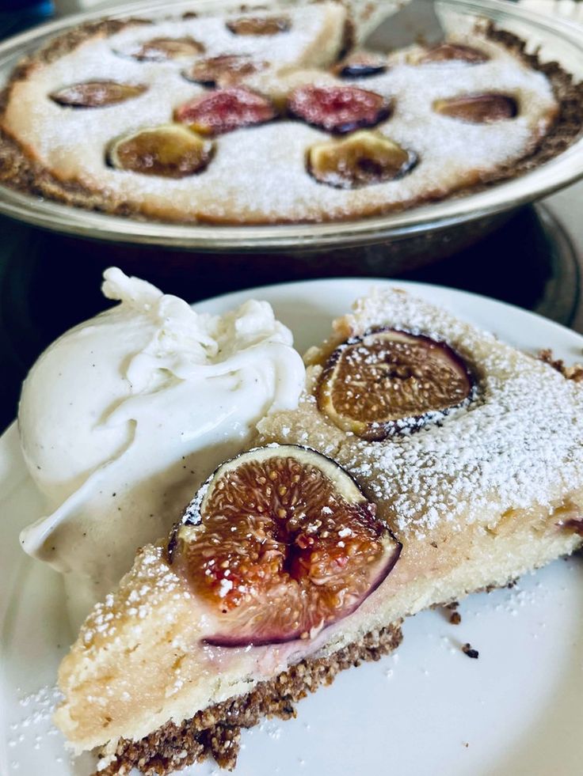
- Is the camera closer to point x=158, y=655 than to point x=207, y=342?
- yes
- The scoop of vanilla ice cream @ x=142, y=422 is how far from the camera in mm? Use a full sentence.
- The scoop of vanilla ice cream @ x=142, y=422 sits 205 millimetres from the camera.
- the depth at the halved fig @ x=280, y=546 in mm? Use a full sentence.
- The halved fig @ x=280, y=546 appears at a camera distance of 193 millimetres.
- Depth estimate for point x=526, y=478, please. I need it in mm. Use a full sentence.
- The picture puts point x=526, y=478 at a depth of 206 millimetres.
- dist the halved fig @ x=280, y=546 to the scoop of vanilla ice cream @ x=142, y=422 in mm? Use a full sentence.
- The 3D distance between the halved fig @ x=280, y=546 and the scoop of vanilla ice cream @ x=142, y=422 comes to 36 millimetres.
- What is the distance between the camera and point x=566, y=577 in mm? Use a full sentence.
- The range from the camera to point x=566, y=577 is 214 millimetres.
